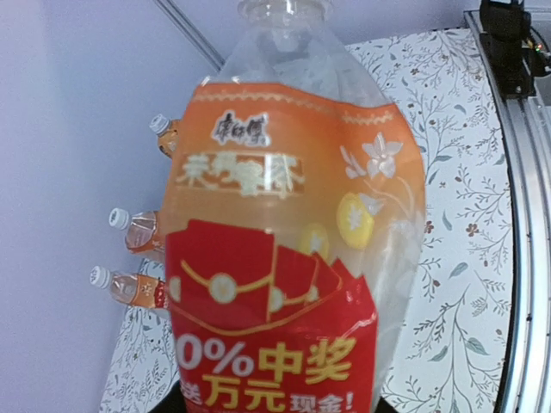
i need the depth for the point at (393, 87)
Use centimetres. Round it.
approximately 50 cm
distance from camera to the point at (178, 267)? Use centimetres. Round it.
approximately 5 cm
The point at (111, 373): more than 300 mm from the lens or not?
yes
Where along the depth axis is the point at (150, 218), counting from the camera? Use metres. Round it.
approximately 0.43 m
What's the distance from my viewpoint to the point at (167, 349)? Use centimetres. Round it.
approximately 48 cm
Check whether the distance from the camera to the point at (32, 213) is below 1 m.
yes
